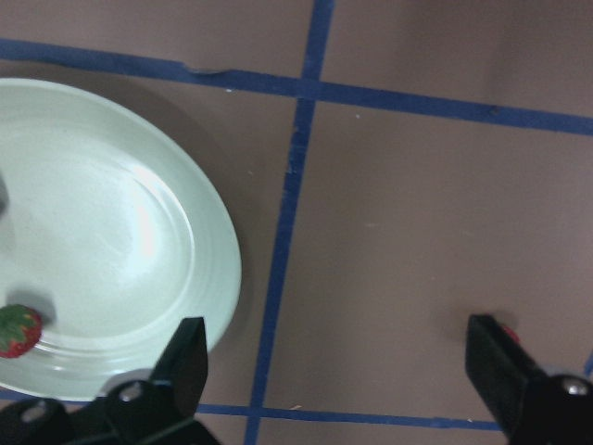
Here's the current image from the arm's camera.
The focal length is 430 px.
If an object sitting exactly at the photo's centre swapped places with the plate near x=120, y=247, which way would that object move, right or left?

left

If I rotate the picture 270 degrees clockwise, is the gripper below or above the small red strawberry near x=19, y=320?

above

